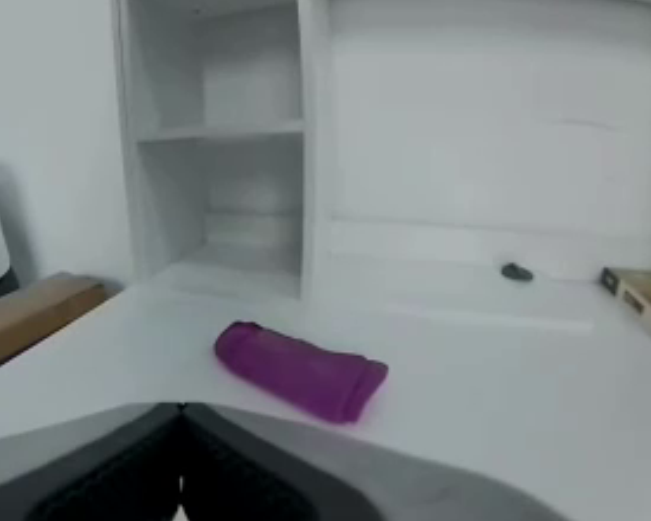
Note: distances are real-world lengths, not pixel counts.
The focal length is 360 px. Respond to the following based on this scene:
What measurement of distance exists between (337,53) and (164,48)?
0.309 meters

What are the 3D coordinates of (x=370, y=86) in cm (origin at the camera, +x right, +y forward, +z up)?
(9.4, 62.1, 30.2)

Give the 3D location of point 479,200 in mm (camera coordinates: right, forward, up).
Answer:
(278, 664, 102)

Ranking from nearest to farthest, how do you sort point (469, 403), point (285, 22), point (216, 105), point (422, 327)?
point (469, 403), point (422, 327), point (285, 22), point (216, 105)

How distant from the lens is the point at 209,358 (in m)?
0.380

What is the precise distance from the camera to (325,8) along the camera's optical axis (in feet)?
1.726

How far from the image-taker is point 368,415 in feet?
1.092

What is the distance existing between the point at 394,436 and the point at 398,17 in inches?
24.59

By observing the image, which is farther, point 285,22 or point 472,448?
point 285,22

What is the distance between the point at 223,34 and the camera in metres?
0.603

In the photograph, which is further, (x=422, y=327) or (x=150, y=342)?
(x=422, y=327)

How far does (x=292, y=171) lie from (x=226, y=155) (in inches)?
5.51

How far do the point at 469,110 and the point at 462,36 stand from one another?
0.410 ft

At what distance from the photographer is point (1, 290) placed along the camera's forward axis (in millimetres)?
709

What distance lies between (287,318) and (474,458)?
0.266m

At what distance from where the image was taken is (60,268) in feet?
2.787

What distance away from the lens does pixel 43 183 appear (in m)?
0.767

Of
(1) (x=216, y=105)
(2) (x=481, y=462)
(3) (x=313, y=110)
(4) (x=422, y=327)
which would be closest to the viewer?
(2) (x=481, y=462)

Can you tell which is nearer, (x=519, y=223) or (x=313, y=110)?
(x=313, y=110)

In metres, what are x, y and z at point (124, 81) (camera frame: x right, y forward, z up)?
(-0.276, 0.423, 0.264)

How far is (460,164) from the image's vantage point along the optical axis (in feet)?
2.127

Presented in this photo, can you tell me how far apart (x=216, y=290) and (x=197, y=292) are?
0.030 meters

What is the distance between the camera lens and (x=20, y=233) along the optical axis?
0.843 m
